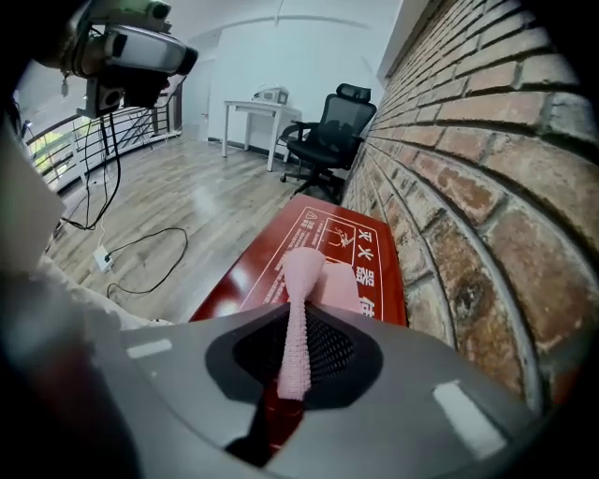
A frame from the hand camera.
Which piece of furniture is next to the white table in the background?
A black office chair is next to the white table.
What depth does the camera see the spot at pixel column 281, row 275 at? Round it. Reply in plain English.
That's 14 cm.
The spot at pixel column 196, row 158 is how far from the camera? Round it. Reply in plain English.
Its depth is about 158 cm.
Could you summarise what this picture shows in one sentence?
The picture shows a close view from a gripper of pink items and a red box beside a brick wall, with a chair and a table farther back in the room.
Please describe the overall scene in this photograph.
The wide-angle view shows a room with a wood-look floor, a brick wall on the right and a railing on the left. A grey gripper in the foreground is positioned at a red box with white Chinese lettering, with pink items at the centre of the view. A black office chair and a white table stand in the background, and cables lie on the floor.
